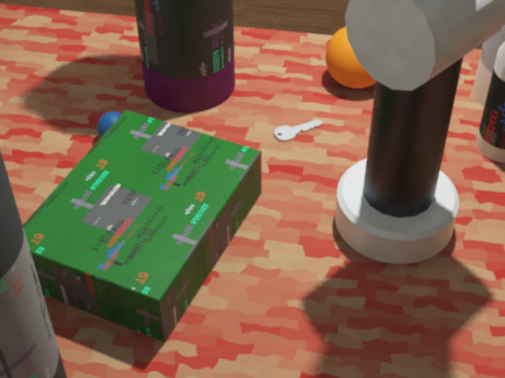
Okay, how far behind the spot at column 430, row 146 does the key near column 291, row 132 sit, in millimeters? No need to be exact. -> 168 millimetres.
Guess how far the box near column 143, row 221 is from the lens. I need it in millimeters. No need to be exact. -> 620 millimetres.
In terms of distance from the camera, by what margin does the spot at column 366, row 184 exceed the spot at column 454, row 47, in millimeters? No need to be exact. -> 131 millimetres.
If I'm looking through this camera, how far away is the spot at column 419, row 210, in millimeters? No need to be exact. -> 640 millimetres.
